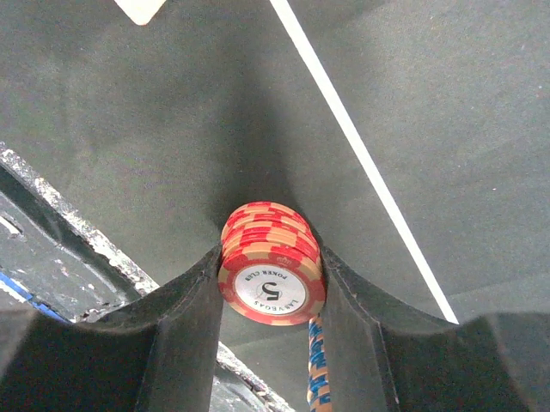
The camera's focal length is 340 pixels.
- What's the range from the camera to the point at column 451, row 115?
(1) 11.0 cm
(2) 17.9 cm
(3) 29.1 cm
(4) 6.7 cm
- 1
- Give an estimate of the distance between the point at column 207, row 229 and the point at column 451, row 115.
(1) 10.9 cm
(2) 5.2 cm
(3) 2.5 cm
- 1
- Where along the depth axis is the point at column 442, row 175, counting from the camera?
(1) 12.2 cm
(2) 7.5 cm
- 1
